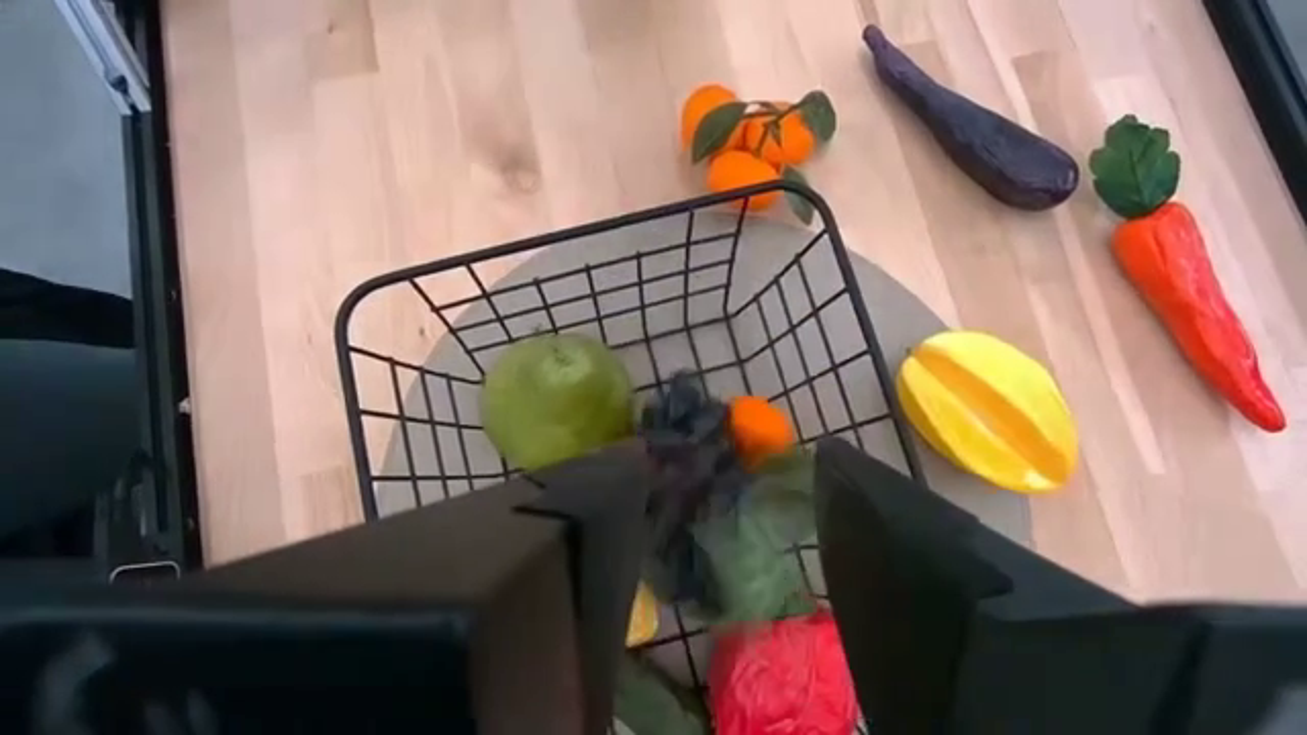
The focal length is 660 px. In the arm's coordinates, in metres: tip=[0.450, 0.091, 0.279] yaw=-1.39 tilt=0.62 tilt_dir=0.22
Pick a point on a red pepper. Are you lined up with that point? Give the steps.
Red pepper: pixel (787, 674)
Where the gripper would land if lowered vertically: (684, 516)
Gap right in the image ≈ 0.048 m
Gap up in the image ≈ -0.071 m
Image right, in the arm's axes = (cos(yaw), sin(yaw)) = (cos(-1.39), sin(-1.39)) = (0.180, -0.984)
Image up, in the arm's axes = (-sin(yaw), cos(yaw)) = (0.984, 0.180)
Move = gap right × image right + gap up × image up = 0.048 × (0.180, -0.984) + (-0.071) × (0.984, 0.180) = (-0.061, -0.060) m
Target = tip + move = (0.450, 0.091) + (-0.061, -0.060) = (0.389, 0.031) m
Distance to move = √((-0.061)² + (-0.060)²) = 0.086 m
Lined up (within 0.02 m)? 0.086 ≥ 0.02, so no
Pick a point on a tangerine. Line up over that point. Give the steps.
Tangerine: pixel (760, 427)
Where the gripper would land if lowered vertically: (684, 516)
Gap right in the image ≈ 0.040 m
Gap up in the image ≈ 0.045 m
Image right, in the arm's axes = (cos(yaw), sin(yaw)) = (cos(-1.39), sin(-1.39)) = (0.180, -0.984)
Image up, in the arm's axes = (-sin(yaw), cos(yaw)) = (0.984, 0.180)
Move = gap right × image right + gap up × image up = 0.040 × (0.180, -0.984) + 0.045 × (0.984, 0.180) = (0.051, -0.031) m
Target = tip + move = (0.450, 0.091) + (0.051, -0.031) = (0.501, 0.060) m
Distance to move = √(0.051² + (-0.031)²) = 0.060 m
Lined up before the move (within 0.02 m)? 0.060 ≥ 0.02, so no
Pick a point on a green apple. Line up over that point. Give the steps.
Green apple: pixel (556, 399)
Where the gripper would land if lowered vertically: (684, 516)
Gap right in the image ≈ -0.062 m
Gap up in the image ≈ 0.057 m
Image right, in the arm's axes = (cos(yaw), sin(yaw)) = (cos(-1.39), sin(-1.39)) = (0.180, -0.984)
Image up, in the arm's axes = (-sin(yaw), cos(yaw)) = (0.984, 0.180)
Move = gap right × image right + gap up × image up = -0.062 × (0.180, -0.984) + 0.057 × (0.984, 0.180) = (0.045, 0.071) m
Target = tip + move = (0.450, 0.091) + (0.045, 0.071) = (0.495, 0.162) m
Distance to move = √(0.045² + 0.071²) = 0.084 m
Lined up before the move (within 0.02 m)? 0.084 ≥ 0.02, so no
